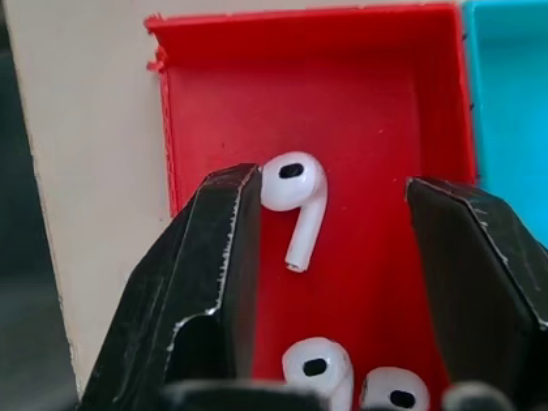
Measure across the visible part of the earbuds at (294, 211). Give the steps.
Physical size ≈ 3.1 cm
Edges: (294, 152), (294, 270)
Apparent size = 270 − 152 = 118 px
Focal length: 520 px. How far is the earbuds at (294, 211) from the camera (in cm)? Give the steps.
Distance from the camera = focal length × physical size / apparent size = 520 × 3.1 / 118 = 13.7 cm
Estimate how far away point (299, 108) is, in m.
0.146
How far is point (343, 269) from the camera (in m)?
0.140
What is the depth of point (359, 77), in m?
0.148
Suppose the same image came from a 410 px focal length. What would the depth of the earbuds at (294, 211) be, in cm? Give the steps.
Distance from the camera = focal length × physical size / apparent size = 410 × 3.1 / 118 = 10.8 cm
